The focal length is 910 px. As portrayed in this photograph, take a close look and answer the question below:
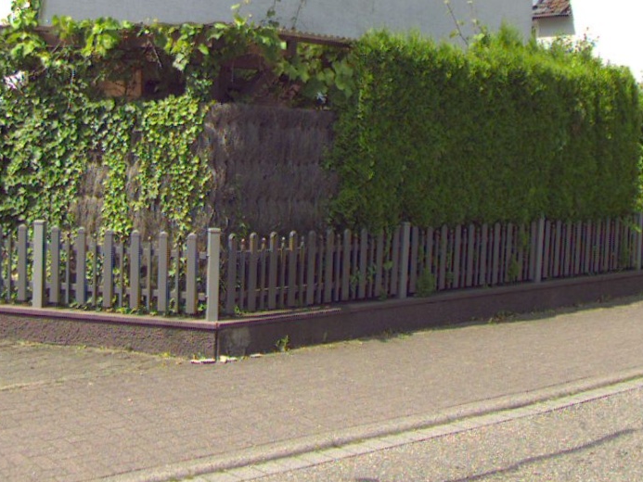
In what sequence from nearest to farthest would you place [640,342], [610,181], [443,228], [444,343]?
1. [444,343]
2. [640,342]
3. [443,228]
4. [610,181]

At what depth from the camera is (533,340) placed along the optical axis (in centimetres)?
830

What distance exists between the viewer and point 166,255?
7.12 metres

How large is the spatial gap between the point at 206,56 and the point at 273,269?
5.97 ft

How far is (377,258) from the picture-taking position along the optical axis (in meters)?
8.32

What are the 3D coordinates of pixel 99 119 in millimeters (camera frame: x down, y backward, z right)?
(-972, -7416, -1849)

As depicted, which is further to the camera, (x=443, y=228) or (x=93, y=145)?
(x=443, y=228)

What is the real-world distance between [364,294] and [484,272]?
77.4 inches

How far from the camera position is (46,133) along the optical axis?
754cm

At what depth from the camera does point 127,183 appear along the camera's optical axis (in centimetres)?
724

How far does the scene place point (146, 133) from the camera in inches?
282

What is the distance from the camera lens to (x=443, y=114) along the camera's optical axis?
880cm

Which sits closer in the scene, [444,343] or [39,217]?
[39,217]

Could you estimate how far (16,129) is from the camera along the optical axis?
7613mm

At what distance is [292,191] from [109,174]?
157 cm

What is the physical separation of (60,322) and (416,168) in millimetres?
3542

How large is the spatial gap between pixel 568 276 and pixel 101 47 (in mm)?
5919

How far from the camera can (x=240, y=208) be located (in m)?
7.35

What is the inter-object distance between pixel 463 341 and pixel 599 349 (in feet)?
3.73

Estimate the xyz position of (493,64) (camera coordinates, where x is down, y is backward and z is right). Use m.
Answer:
(-1.68, -9.33, 1.65)

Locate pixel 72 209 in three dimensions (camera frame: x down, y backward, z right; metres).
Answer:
(-0.24, -7.33, -2.04)

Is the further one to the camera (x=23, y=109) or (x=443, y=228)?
(x=443, y=228)

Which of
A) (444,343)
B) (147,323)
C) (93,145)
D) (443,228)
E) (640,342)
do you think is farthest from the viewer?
(443,228)
